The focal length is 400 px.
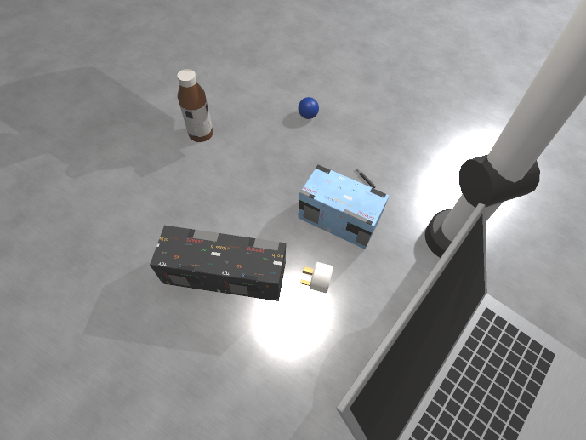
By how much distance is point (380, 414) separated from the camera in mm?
451

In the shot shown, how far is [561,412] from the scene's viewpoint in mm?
540

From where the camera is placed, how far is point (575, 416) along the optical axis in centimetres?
53.8

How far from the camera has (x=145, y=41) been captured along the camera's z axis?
3.076 feet

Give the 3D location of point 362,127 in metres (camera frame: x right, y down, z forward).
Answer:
(0.143, -0.191, 0.816)

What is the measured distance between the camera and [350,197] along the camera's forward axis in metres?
0.631

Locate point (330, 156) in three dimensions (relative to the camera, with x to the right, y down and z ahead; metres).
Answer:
(0.073, -0.124, 0.775)

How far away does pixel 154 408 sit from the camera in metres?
0.545

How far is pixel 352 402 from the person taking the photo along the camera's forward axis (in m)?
0.392

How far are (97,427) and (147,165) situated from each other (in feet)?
1.428

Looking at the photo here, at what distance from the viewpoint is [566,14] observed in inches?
40.89

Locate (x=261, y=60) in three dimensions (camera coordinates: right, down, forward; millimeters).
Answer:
(-72, -367, 915)

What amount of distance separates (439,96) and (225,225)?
1.798ft

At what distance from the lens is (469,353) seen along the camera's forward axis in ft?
1.892

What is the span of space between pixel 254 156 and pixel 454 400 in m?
0.525

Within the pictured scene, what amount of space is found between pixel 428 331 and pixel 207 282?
31.6 cm

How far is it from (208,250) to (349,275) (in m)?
0.228

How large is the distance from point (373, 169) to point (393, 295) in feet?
0.824
